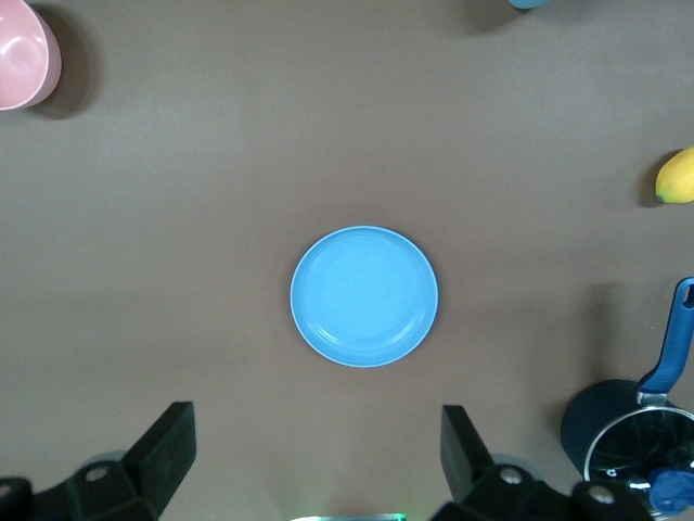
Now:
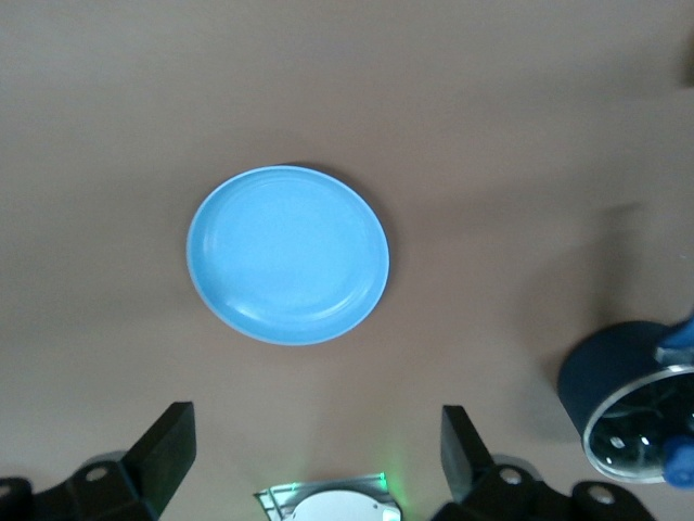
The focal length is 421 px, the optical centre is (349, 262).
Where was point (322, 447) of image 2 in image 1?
[355, 477]
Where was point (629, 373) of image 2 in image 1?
[617, 412]
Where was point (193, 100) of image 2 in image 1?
[318, 178]
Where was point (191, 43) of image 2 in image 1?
[325, 144]
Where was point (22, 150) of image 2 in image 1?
[192, 197]
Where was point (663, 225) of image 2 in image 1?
[635, 302]
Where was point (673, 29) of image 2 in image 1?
[628, 172]
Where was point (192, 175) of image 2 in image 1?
[304, 228]
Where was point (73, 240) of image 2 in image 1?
[204, 265]
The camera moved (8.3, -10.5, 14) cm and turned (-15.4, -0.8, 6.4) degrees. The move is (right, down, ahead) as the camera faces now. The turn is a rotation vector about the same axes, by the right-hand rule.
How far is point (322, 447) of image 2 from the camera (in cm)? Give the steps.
In image 1: (355, 477)
Lens distortion: small
Without the rotation = (355, 477) rotated by (15.4, 0.8, -6.4) degrees = (376, 347)
Disparity in y = 347 − 447 = -100 px
Pixels from centre = 347 − 262 = 85 px
Depth = (focal length × move down − pixels from centre × move ahead) / disparity = (421 × (-10.5) − 85 × 14) / (-100) = (-4420.5 − 1190) / (-100) = -5610.5 / (-100) = 56.1 cm
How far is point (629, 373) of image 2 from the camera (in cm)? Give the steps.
In image 1: (617, 412)
Lens distortion: small
Without the rotation = (617, 412) rotated by (15.4, 0.8, -6.4) degrees = (621, 265)
Disparity in y = 265 − 373 = -108 px
Pixels from centre = 265 − 262 = 3 px
Depth = (focal length × move down − pixels from centre × move ahead) / disparity = (421 × (-10.5) − 3 × 14) / (-108) = (-4420.5 − 42) / (-108) = -4462.5 / (-108) = 41.3 cm
